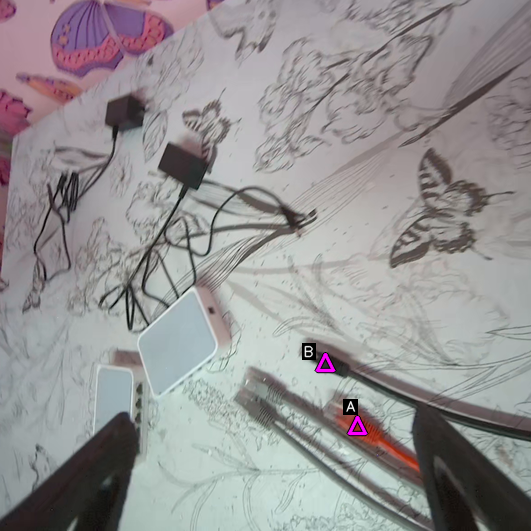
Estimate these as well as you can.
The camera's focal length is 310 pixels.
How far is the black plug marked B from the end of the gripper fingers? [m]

roughly 0.166 meters

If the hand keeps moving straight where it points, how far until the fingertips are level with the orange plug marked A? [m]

roughly 0.092 meters

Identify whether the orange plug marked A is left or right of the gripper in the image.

right

